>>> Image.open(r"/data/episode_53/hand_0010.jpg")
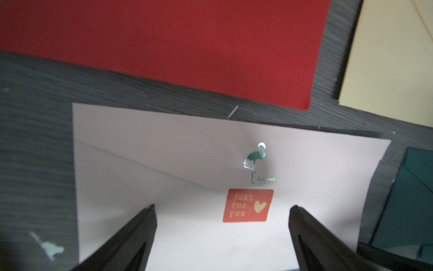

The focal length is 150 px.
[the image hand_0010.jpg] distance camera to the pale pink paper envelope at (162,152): 8.6 centimetres.
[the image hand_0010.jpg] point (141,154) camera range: 8.4 centimetres.
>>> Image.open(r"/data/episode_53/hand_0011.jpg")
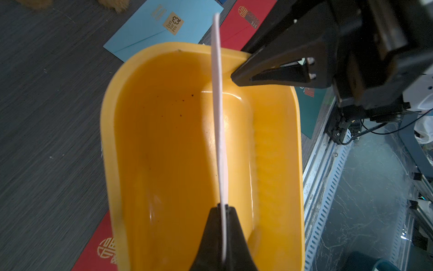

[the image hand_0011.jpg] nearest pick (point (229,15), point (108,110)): Point (108,110).
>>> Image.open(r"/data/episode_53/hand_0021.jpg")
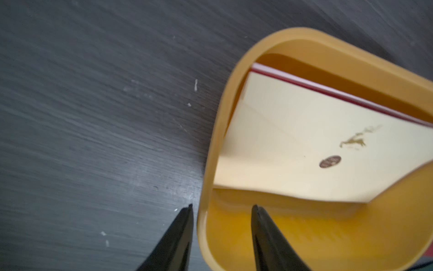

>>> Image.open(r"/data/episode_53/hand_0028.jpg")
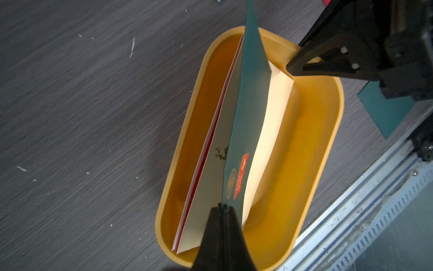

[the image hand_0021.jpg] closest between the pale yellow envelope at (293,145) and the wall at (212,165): The wall.
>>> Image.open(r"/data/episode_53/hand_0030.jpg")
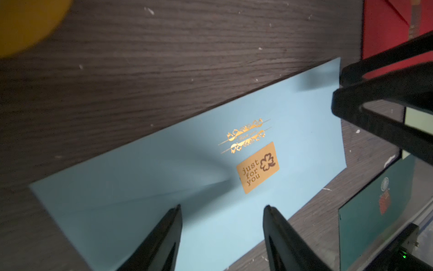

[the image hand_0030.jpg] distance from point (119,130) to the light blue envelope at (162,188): 3.7 centimetres.
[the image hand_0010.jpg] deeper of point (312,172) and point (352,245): Point (352,245).
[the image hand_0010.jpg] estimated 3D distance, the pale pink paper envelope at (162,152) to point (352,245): 18.9 centimetres.
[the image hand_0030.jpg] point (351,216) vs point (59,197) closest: Point (59,197).
